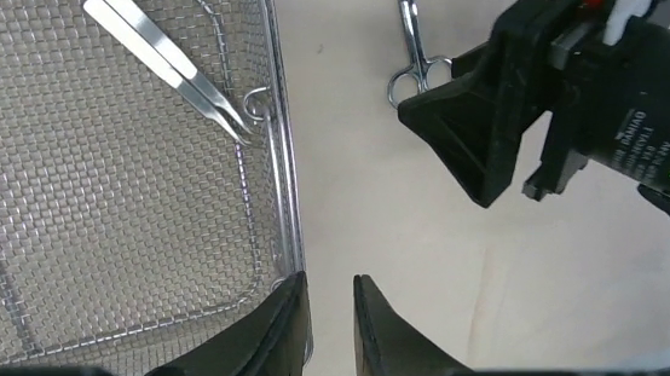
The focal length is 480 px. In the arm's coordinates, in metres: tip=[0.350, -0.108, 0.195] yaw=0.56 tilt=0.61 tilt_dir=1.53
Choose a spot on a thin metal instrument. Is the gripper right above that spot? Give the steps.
Thin metal instrument: at (97, 7)
Going straight down, the gripper lands at: (242, 153)
Gap right in the picture ≈ -0.069 m
Gap up in the picture ≈ 0.084 m
Picture right, in the arm's axes = (cos(yaw), sin(yaw)) = (cos(0.56), sin(0.56)) = (0.847, 0.531)
Picture up, in the arm's axes = (-sin(yaw), cos(yaw)) = (-0.531, 0.847)
Move = gap right × picture right + gap up × picture up = -0.069 × (0.847, 0.531) + 0.084 × (-0.531, 0.847) = (-0.103, 0.035) m
Goal = tip + move = (0.350, -0.108) + (-0.103, 0.035) = (0.247, -0.073) m
Distance to move = √((-0.103)² + 0.035²) = 0.109 m
Lined up (within 0.02 m)? 0.109 ≥ 0.02, so no
